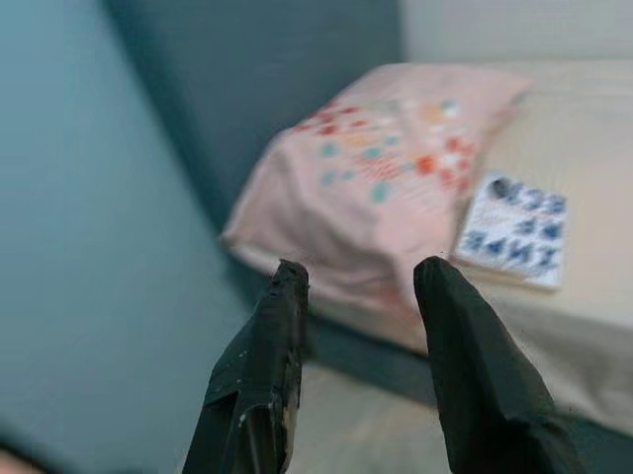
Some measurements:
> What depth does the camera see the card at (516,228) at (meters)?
0.627 meters
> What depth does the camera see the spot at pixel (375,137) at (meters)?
0.664 meters
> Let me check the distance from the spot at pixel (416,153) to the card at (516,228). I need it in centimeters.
19.5 centimeters
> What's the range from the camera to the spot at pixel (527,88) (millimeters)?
883 millimeters
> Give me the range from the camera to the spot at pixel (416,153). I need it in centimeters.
64.9 centimeters
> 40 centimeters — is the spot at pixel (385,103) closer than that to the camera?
No
